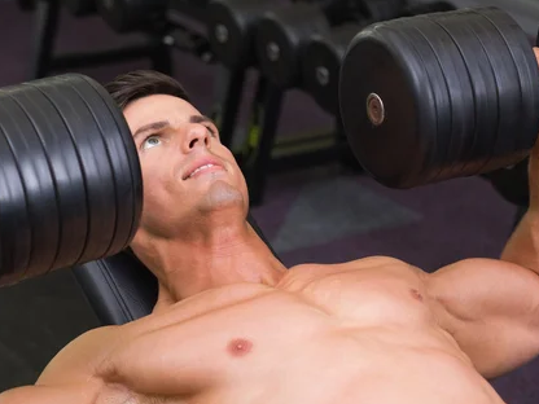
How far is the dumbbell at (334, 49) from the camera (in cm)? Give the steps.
Edge pixels: (325, 111), (445, 1)
True span ≈ 39.3 cm
Span in pixels = √((445 − 325)² + (111 − 1)²) = 163 px
Focal length ≈ 1320 px
Distance = focal length × true span ÷ span in pixels = 1320 × 39.3 ÷ 163 = 318.3 cm
